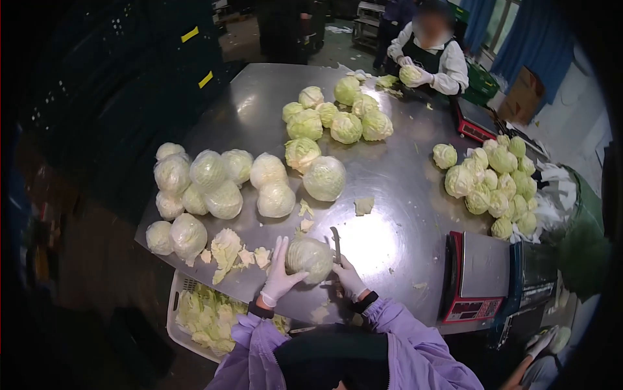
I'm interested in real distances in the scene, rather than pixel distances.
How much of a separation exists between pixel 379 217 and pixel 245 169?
48.0 cm

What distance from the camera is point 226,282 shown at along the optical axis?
54.5 centimetres

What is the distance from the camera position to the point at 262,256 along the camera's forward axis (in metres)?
0.580

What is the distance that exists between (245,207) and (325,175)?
307 millimetres

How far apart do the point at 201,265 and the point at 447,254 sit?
85.8cm

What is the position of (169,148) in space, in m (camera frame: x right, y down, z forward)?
(-0.600, -0.184, 0.656)

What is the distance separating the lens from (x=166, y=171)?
48.9 centimetres

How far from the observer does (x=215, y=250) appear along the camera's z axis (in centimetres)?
57.0

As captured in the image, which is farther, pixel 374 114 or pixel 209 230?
pixel 374 114

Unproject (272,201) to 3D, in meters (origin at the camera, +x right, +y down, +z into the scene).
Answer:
(-0.120, 0.026, 0.569)

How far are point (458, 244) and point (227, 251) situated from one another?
76.4 cm

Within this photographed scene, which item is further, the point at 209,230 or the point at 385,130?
the point at 385,130

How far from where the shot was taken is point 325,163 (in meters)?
0.589

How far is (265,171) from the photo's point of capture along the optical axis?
632 mm

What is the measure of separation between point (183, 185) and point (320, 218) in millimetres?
461

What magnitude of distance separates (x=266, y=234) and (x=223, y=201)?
173mm

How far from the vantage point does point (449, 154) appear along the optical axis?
0.669 meters

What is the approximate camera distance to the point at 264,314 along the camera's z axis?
379mm

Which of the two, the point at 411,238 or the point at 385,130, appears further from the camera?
the point at 385,130

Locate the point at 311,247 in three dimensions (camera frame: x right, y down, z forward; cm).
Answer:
(-0.5, 13.3, 46.9)

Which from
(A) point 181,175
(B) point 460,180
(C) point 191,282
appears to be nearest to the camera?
(A) point 181,175

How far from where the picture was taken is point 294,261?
472mm

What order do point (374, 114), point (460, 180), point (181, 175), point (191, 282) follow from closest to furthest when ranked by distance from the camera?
point (181, 175) → point (460, 180) → point (374, 114) → point (191, 282)
